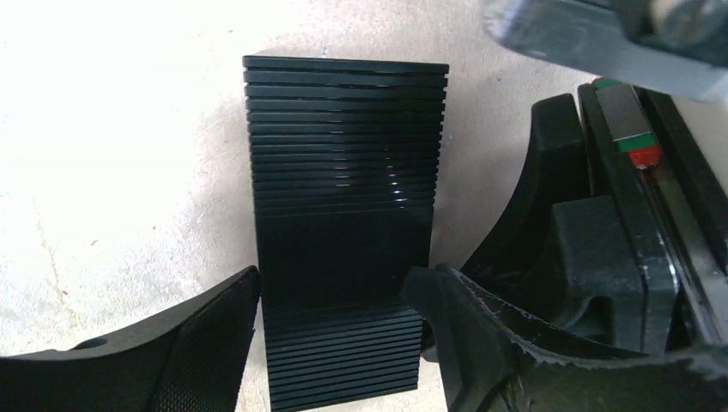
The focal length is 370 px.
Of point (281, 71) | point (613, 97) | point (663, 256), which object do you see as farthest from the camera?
point (281, 71)

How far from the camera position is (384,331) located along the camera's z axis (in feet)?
0.509

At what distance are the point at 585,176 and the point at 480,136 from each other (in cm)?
6.9

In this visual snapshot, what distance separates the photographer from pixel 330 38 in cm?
13.4

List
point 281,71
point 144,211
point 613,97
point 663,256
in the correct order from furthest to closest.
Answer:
point 144,211 > point 281,71 > point 613,97 > point 663,256

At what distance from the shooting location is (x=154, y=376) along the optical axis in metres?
0.071

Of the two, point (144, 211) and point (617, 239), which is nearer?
point (617, 239)

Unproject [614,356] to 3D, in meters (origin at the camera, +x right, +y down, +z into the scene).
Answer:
(0.043, 0.026, 0.065)

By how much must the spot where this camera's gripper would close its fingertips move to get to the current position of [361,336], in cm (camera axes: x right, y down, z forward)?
(0.5, 2.9, 0.4)

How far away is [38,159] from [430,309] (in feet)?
0.482

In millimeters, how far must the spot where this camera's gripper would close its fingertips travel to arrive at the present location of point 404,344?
43

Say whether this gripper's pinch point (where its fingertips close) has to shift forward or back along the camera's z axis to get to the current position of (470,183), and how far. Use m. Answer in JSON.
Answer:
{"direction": "forward", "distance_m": 0.022}

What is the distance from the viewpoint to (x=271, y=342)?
0.143 m

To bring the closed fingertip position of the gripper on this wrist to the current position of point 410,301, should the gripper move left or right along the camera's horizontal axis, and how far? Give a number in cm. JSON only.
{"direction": "right", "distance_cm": 2.4}

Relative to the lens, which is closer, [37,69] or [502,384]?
[502,384]

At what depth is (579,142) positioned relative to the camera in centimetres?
9.1

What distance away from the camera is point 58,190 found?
12.9cm

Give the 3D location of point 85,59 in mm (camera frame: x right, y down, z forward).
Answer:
(-92, -48, 118)

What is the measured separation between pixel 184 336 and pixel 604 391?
0.081m

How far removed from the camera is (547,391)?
64mm

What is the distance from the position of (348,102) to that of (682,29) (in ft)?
0.296

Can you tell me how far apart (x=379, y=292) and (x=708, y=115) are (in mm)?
112

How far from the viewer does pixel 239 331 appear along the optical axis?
0.120 meters

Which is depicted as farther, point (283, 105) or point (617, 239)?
point (283, 105)

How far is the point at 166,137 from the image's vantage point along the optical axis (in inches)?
5.17

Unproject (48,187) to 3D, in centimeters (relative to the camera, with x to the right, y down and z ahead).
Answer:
(-11.2, -0.8, 12.7)

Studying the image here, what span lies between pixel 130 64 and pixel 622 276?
150mm
